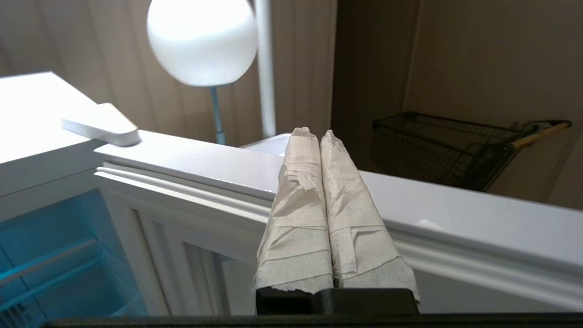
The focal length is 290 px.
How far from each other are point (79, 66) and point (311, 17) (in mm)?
651

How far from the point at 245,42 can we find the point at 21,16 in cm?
40.8

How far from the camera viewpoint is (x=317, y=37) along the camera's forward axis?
970 millimetres

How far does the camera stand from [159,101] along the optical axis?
2.459 ft

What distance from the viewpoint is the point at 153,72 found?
711 millimetres

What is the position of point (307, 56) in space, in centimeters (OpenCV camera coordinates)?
(4.8, -36.0, 96.9)

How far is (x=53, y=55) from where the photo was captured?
0.584 meters

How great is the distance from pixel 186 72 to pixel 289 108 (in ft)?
1.666

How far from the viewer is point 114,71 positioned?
2.156 ft

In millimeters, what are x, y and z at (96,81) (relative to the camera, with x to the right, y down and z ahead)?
(-429, -186, 646)

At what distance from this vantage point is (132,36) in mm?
651

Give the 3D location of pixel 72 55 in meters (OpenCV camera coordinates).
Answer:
(-0.450, -0.227, 0.601)

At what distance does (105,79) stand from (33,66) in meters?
0.120

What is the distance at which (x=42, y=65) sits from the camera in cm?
57.9

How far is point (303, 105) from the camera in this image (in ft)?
3.379

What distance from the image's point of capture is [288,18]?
0.881m
